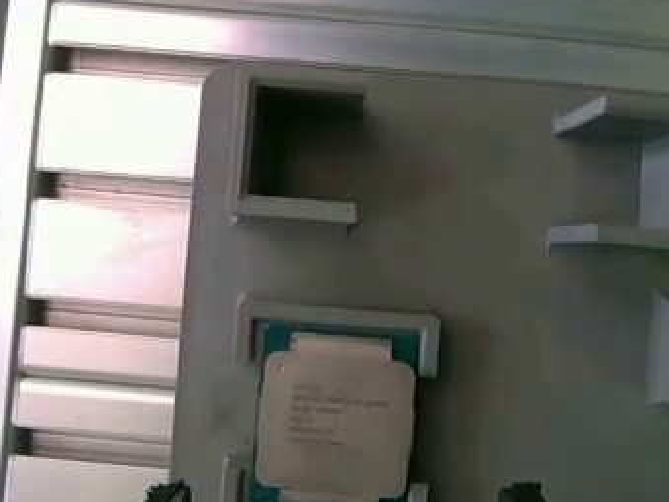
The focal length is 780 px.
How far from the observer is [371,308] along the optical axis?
0.773 ft

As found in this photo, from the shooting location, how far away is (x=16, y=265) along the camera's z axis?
238 millimetres

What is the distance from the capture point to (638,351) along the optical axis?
0.240 meters

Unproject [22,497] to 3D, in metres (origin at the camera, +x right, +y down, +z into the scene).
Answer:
(-0.096, 0.076, 0.239)

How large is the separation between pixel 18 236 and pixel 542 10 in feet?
0.587

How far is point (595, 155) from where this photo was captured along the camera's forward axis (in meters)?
0.239

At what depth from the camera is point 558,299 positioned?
23.9cm

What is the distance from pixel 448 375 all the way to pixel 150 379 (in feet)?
0.298

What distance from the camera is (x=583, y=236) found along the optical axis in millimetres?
207

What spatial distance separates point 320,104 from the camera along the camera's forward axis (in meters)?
0.216

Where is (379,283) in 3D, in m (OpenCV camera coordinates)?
(0.013, 0.009, 0.236)

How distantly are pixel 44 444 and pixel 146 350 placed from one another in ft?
0.144

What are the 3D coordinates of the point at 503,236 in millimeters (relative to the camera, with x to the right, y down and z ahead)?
(51, -5, 238)

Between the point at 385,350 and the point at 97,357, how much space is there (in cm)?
9.0

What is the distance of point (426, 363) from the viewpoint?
22.4 cm

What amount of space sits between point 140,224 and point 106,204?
12 mm

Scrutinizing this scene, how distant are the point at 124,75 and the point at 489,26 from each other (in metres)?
0.116

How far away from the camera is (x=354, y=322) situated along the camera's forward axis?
0.224m
